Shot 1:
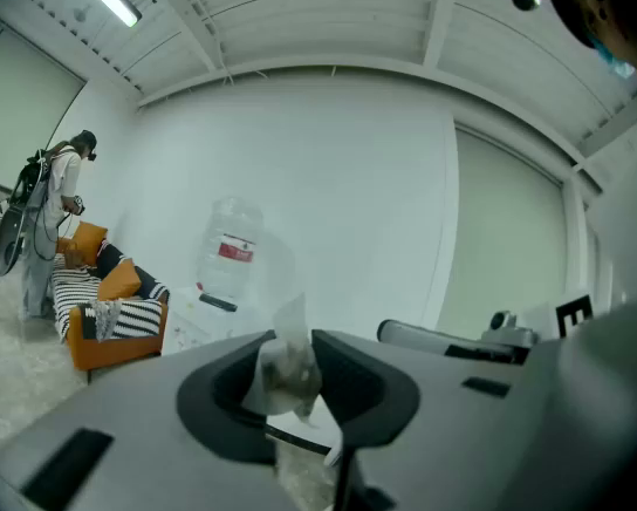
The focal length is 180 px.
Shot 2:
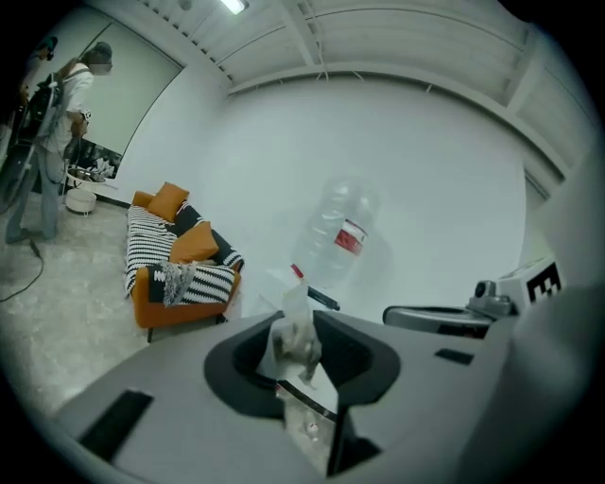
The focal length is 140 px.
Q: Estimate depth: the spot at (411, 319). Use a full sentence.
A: From where the picture was taken, the spot at (411, 319) is about 10.2 cm away.
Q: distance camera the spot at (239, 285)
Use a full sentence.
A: The distance between the lens and the spot at (239, 285) is 100.8 cm.
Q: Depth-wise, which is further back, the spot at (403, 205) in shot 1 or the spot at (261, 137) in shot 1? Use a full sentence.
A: Comparing how far the spot at (403, 205) in shot 1 and the spot at (261, 137) in shot 1 are from the camera, the farther is the spot at (261, 137) in shot 1.
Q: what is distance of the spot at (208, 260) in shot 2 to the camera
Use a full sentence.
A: The z-distance from the camera to the spot at (208, 260) in shot 2 is 93.8 cm.
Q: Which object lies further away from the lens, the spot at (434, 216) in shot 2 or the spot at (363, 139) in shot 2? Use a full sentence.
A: When the spot at (434, 216) in shot 2 and the spot at (363, 139) in shot 2 are compared by camera distance, the farther is the spot at (363, 139) in shot 2.
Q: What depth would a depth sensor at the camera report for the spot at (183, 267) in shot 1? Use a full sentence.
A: The spot at (183, 267) in shot 1 sits 102.6 cm from the camera.
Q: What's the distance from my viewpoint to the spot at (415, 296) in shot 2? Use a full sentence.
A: The z-distance from the camera to the spot at (415, 296) in shot 2 is 58.3 cm.
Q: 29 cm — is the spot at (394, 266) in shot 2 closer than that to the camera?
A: nope
